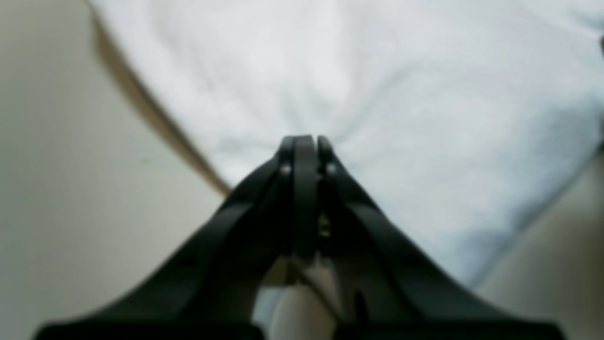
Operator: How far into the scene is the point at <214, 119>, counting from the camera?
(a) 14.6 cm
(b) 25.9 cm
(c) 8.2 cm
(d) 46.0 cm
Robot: (a)
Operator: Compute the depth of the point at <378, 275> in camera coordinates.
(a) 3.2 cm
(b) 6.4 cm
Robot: (b)
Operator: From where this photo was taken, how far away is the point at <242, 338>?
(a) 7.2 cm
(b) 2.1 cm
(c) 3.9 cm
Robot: (c)
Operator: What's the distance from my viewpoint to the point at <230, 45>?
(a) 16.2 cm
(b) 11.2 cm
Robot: (a)
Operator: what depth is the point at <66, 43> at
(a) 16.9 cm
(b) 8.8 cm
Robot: (a)
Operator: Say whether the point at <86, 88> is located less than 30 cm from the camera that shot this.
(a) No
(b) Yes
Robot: (b)
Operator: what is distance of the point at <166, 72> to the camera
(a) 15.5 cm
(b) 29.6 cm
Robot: (a)
